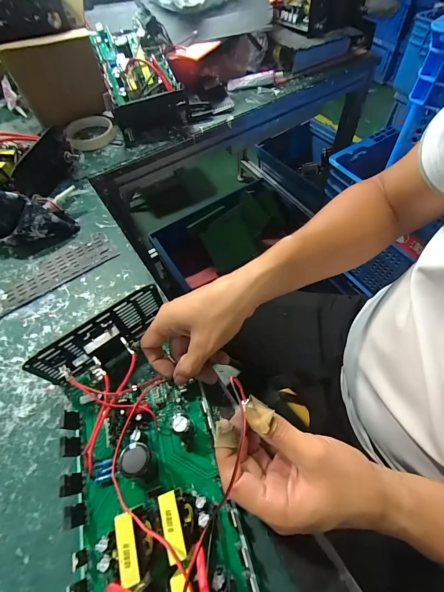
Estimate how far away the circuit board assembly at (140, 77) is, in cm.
54.8
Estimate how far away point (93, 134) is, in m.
0.531
